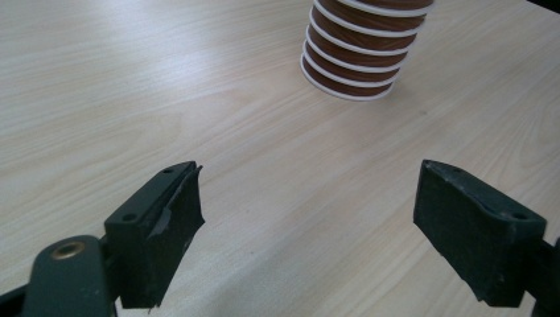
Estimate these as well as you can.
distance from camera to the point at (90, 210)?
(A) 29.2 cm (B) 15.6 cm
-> B
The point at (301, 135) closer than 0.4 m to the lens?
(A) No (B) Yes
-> B
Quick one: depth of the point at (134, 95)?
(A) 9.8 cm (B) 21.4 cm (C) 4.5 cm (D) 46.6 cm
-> B
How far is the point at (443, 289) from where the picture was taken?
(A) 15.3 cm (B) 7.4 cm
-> A
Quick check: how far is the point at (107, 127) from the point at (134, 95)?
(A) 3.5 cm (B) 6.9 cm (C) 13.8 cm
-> A
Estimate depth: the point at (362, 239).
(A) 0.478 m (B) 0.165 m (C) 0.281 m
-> B
